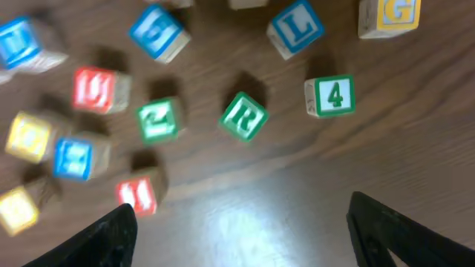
If the image were spun a whole turn in its own plane, would the wooden cube near (388, 15) lie to the left or right of the block near (159, 34)?
A) left B) right
B
Sharing only one half of the picture, left or right, which half would mostly leave out the block near (159, 34)?
A) left B) right
B
From the camera's view, would pushing the yellow-topped cube near (18, 210) on its left side make it slide toward the wooden cube near (388, 15)?
A) yes B) no
A
A graduated filter darkens the photo progressively toward its top edge. Which of the yellow-topped cube near (18, 210) or the wooden cube near (388, 15) gets darkened more?
A) the yellow-topped cube B) the wooden cube
B
Which is safer from a crop that removes the top part of the photo, the yellow-topped cube near (18, 210) or the block near (159, 34)?
A) the yellow-topped cube B) the block
A
Poking the yellow-topped cube near (18, 210) so it moves toward the image's vertical centre line: right or left side?
A) right B) left
B
